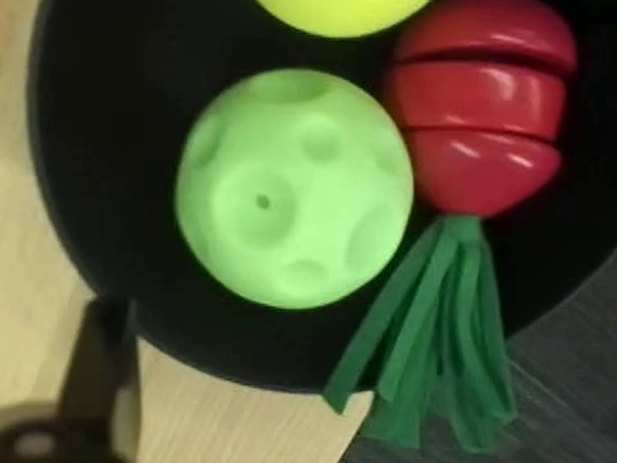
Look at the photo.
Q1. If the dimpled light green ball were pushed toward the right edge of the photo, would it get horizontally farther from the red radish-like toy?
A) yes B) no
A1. B

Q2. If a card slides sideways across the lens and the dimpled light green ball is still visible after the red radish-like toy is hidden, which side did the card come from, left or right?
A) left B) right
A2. B

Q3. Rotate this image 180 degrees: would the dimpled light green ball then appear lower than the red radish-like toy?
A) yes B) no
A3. B

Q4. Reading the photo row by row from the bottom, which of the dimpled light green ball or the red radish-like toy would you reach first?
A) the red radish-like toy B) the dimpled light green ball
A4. B

